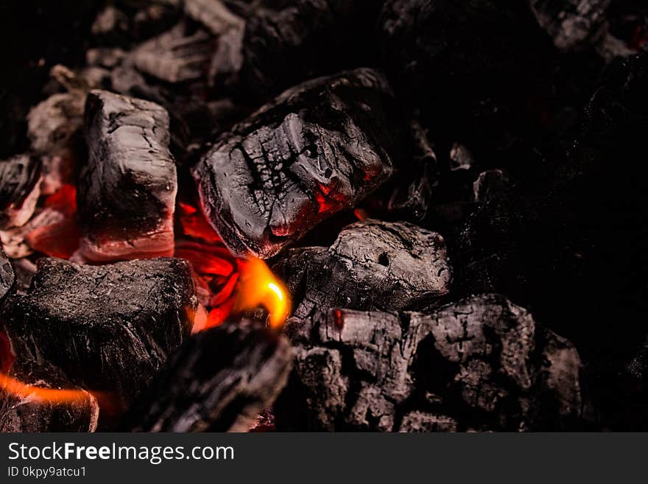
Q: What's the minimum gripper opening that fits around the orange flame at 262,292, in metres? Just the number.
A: 0.017
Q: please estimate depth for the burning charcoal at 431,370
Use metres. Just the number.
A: 0.164
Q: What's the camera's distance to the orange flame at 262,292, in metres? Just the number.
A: 0.202
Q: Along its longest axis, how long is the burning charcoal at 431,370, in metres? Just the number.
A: 0.072
